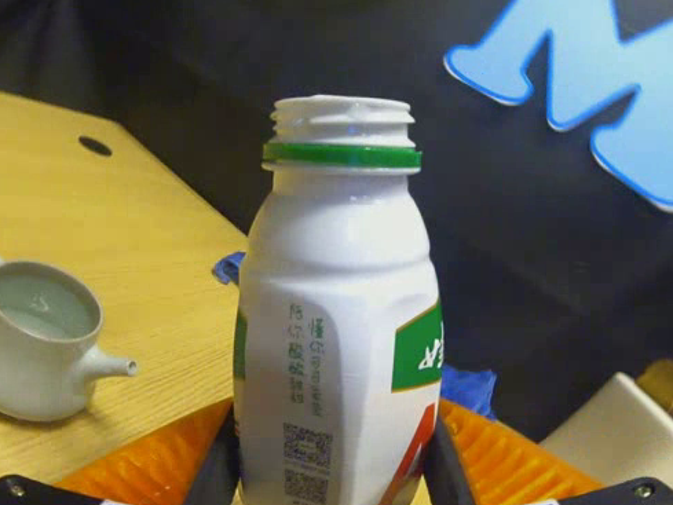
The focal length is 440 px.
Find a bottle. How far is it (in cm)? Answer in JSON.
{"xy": [342, 307], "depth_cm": 8.6}
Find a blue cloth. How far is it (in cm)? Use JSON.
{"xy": [469, 387], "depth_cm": 43.9}
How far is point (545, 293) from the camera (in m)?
0.482
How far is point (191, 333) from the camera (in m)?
0.337
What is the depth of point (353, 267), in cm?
8.8
